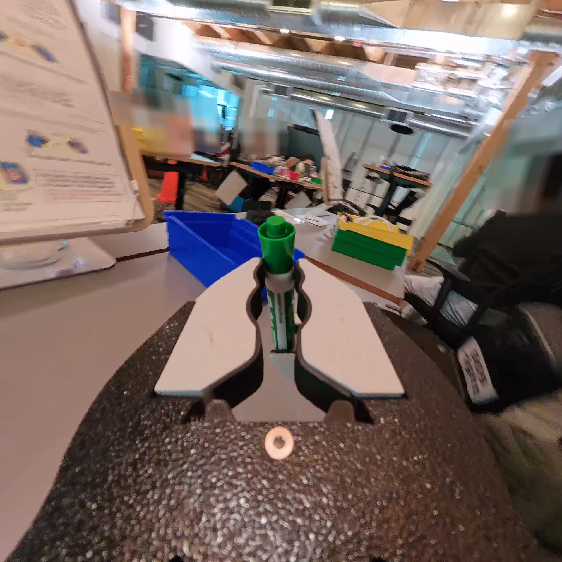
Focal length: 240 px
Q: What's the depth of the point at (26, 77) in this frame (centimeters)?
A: About 33.0 cm.
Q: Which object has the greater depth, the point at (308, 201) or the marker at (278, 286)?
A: The point at (308, 201).
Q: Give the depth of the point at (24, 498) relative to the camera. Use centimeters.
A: About 18.5 cm.
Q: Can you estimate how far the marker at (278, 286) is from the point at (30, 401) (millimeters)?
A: About 303 mm.
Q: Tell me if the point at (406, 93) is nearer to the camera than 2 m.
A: No.
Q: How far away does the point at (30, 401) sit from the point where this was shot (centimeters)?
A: About 24.2 cm.
